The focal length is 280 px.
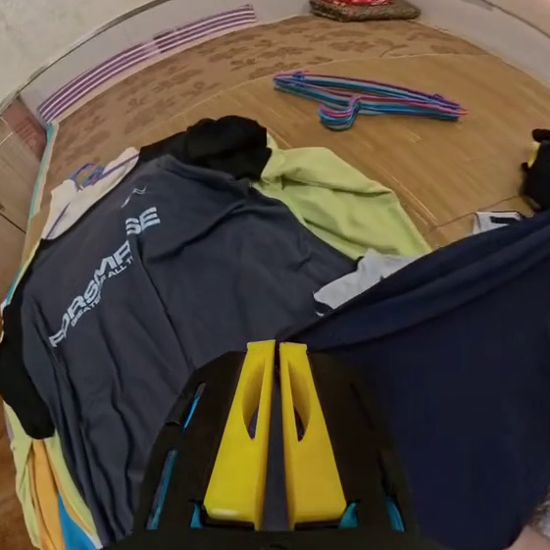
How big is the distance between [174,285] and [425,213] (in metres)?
0.370

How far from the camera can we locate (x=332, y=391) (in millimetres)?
87

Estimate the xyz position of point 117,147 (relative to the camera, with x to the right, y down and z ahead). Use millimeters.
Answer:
(-459, -401, 725)

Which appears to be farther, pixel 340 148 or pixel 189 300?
pixel 340 148

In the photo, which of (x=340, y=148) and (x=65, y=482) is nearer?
(x=65, y=482)

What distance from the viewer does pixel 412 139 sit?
49.8 centimetres

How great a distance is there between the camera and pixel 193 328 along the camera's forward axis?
11.13 inches

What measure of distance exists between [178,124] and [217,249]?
57.5cm

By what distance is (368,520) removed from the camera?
4.4 cm

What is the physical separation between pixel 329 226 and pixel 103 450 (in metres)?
0.401

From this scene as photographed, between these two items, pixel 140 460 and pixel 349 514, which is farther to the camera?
pixel 140 460

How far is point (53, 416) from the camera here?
257 mm

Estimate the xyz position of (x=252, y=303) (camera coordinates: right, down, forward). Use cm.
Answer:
(-2.4, 2.9, 28.8)

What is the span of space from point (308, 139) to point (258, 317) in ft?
1.340

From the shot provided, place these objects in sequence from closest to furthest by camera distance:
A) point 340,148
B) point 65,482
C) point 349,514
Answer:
point 349,514, point 65,482, point 340,148

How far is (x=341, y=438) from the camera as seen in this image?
6.9cm

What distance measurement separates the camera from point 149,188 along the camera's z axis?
352mm

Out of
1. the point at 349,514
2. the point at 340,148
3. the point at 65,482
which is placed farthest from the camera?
the point at 340,148

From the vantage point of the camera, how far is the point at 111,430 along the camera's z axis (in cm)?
25.4

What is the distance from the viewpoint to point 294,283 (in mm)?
309

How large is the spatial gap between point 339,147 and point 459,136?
0.280 meters

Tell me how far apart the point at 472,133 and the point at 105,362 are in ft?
2.666

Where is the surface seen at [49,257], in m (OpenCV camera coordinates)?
(-0.407, -0.058, 0.415)
